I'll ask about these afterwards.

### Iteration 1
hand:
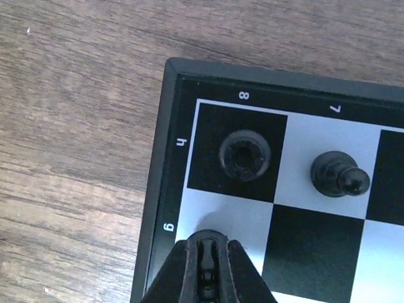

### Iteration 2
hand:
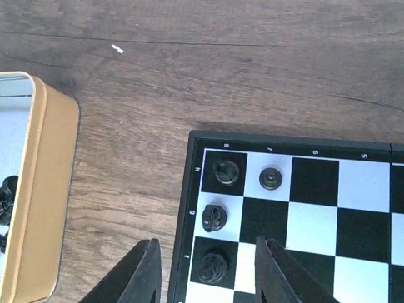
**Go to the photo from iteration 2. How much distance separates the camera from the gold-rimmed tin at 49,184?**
Somewhere near 25.7 centimeters.

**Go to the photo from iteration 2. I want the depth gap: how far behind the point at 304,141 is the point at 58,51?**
It's 8.5 centimeters farther away.

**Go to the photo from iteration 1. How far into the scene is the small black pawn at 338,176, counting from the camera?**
Somewhere near 9.6 centimeters.

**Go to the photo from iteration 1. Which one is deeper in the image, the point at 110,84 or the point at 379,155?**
the point at 110,84

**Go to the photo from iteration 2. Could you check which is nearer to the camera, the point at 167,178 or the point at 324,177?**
The nearer one is the point at 324,177.

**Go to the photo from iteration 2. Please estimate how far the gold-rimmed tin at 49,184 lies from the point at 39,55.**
Looks like 14.4 centimeters.

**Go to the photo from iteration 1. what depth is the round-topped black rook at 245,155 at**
That's 11.1 centimeters.

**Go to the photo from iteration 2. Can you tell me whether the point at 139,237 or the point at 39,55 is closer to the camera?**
That's the point at 139,237.

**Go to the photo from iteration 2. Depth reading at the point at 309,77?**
25.5 centimeters.

